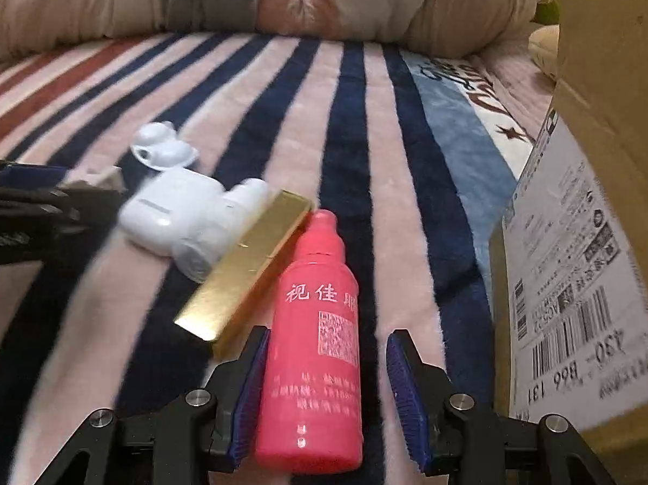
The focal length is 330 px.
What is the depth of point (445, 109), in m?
0.32
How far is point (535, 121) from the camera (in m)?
0.30
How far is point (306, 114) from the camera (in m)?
0.26
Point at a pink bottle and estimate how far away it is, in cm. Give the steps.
Pixel: (316, 344)
Endpoints: (270, 336), (358, 348)
Span in the image = sqrt((358 - 270)^2 + (348 - 336)^2) = 89 px
Actual span ≈ 2.9 cm
Depth = focal length * actual span / span in the image = 330 * 2.9 / 89 = 10.8 cm
